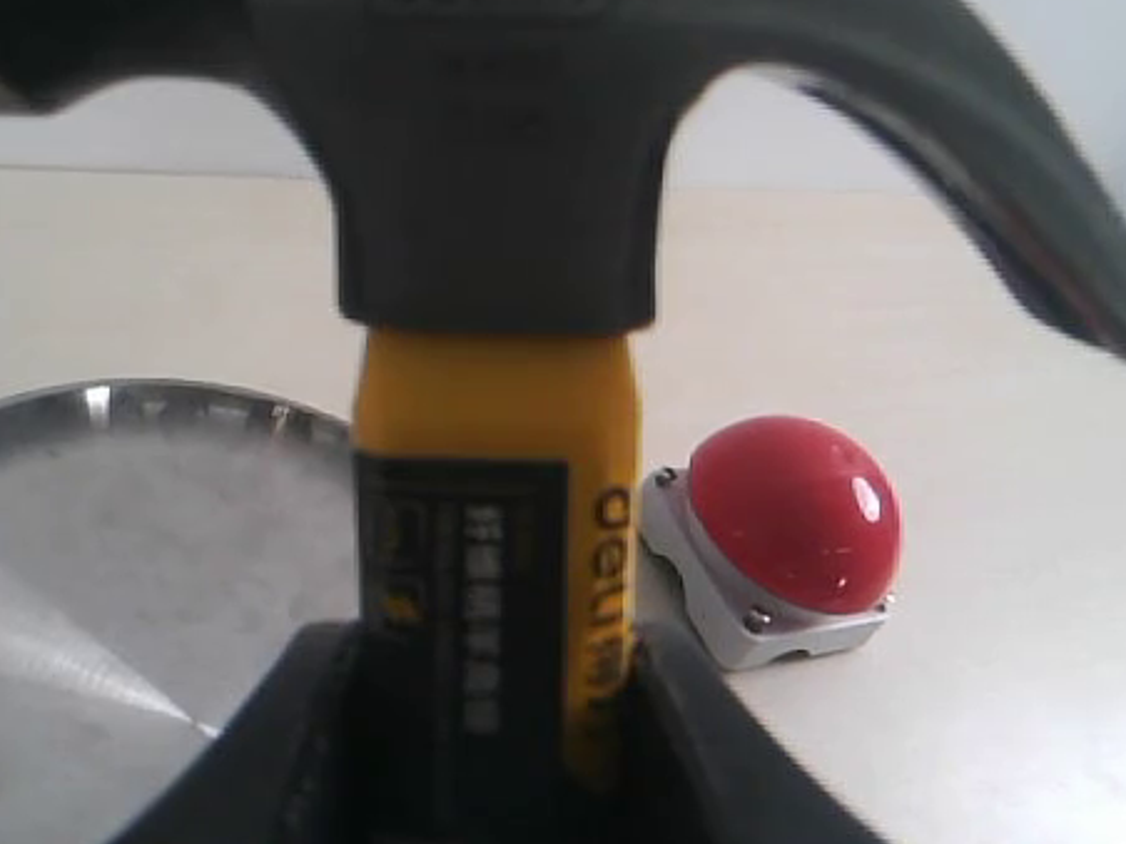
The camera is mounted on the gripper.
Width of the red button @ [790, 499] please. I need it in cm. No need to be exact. 9 cm
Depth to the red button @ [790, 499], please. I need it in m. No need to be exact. 0.47 m
